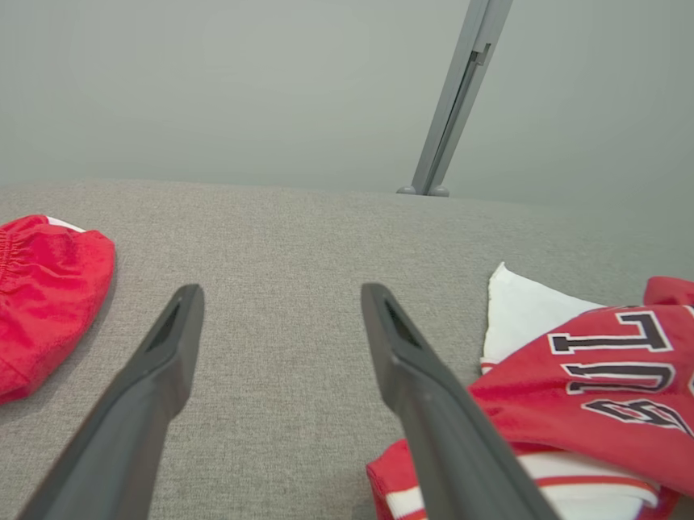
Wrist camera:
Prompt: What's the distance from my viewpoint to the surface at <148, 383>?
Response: about 7.0 centimeters

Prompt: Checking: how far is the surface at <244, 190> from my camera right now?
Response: about 44.0 centimeters

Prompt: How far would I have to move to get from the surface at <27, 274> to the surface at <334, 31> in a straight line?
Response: about 53.0 centimeters

